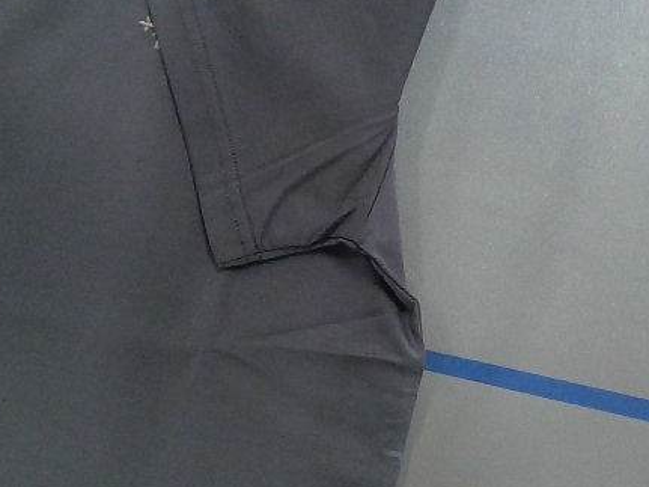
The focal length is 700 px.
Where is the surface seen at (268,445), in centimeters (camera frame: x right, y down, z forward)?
(-2.7, 9.9, 33.6)

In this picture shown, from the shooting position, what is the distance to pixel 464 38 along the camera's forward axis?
1.112 feet

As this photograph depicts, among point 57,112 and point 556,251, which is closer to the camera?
point 556,251

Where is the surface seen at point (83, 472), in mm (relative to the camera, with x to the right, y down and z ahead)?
(-121, 115, 346)

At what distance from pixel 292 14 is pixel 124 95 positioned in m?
0.094

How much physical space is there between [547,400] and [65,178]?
0.261 m

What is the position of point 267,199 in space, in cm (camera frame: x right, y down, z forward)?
(-2.8, -2.1, 34.1)

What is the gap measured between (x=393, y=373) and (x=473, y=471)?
6.0 centimetres

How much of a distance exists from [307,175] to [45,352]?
6.27 inches

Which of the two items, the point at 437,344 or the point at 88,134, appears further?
the point at 88,134

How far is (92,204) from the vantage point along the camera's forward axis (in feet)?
1.162

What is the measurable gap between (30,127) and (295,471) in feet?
0.717

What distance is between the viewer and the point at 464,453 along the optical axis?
1.069ft

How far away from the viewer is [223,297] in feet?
1.127

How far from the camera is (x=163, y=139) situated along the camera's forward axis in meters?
0.353

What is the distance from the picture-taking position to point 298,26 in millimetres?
348

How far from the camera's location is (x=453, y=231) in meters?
0.334

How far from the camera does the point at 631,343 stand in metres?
0.320

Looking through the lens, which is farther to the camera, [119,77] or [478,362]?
[119,77]

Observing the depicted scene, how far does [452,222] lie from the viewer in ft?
1.096

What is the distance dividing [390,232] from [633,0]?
15.8 centimetres
